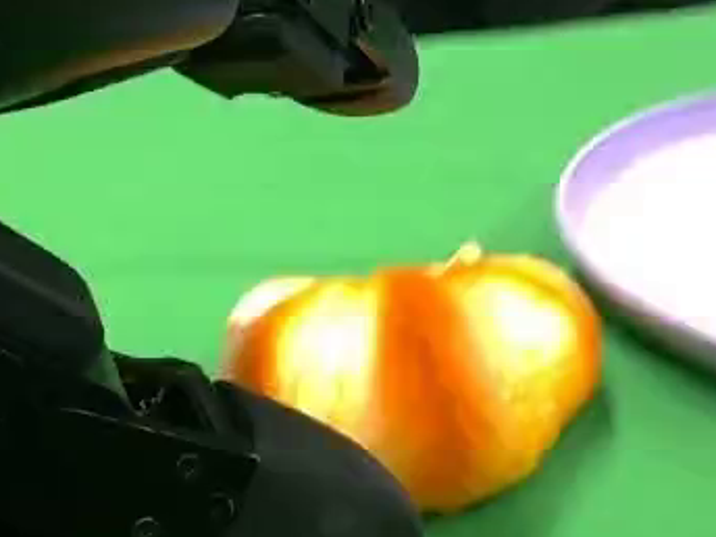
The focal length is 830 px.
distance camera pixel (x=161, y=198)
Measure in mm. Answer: ~402 millimetres
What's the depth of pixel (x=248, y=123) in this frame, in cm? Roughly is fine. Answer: ~48 centimetres
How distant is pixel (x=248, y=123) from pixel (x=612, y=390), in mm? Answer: ~300 millimetres
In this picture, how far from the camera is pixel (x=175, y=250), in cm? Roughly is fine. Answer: ~35 centimetres
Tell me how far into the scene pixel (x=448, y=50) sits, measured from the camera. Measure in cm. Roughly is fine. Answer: ~55 centimetres
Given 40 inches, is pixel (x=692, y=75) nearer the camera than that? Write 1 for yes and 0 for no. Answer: 1
